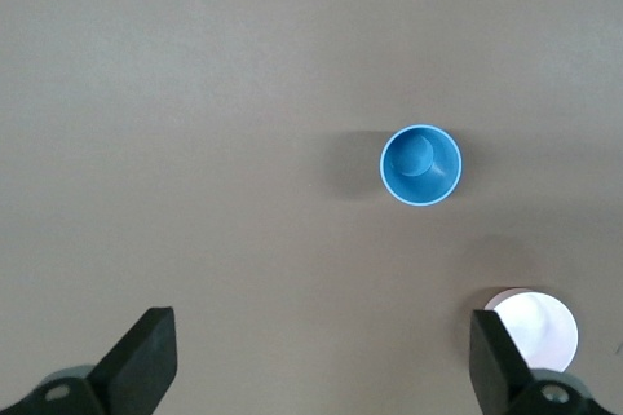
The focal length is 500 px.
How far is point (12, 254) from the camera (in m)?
0.63
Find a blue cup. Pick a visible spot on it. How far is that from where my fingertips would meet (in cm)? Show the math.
Where the fingertips would meet: at (322, 339), depth ≈ 16.4 cm
Blue cup: at (420, 164), depth ≈ 62.0 cm
Ahead = object depth − fingertip depth = 62.0 − 16.4 = 45.6 cm
Right of the fingertips ≈ 9.2 cm
Down from the fingertips ≈ -4.4 cm
Straight-line distance = √(ahead² + right² + down²) = √(45.6² + 9.2² + (-4.4)²) = 46.7 cm
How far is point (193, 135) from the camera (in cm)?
61.5
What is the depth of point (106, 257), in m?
0.63
